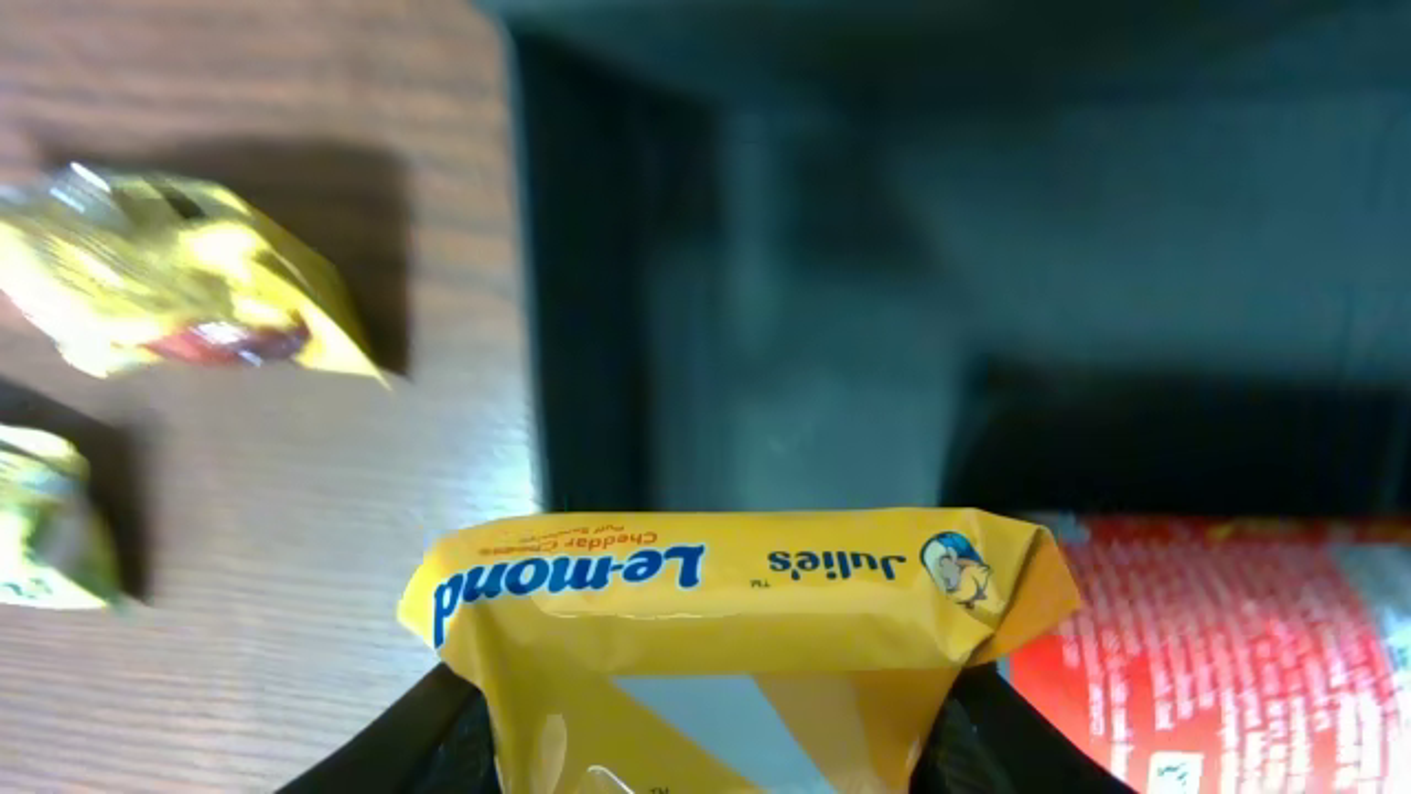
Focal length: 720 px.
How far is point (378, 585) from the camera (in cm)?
21.4
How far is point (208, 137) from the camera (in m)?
0.189
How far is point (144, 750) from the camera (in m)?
0.238
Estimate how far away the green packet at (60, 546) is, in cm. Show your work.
Physical size ≈ 5.0 cm
Edge pixels: (60, 437), (60, 607)
Size in the image = 607 - 437 = 170 px
Depth = focal length * physical size / size in the image = 720 * 5.0 / 170 = 21.2 cm
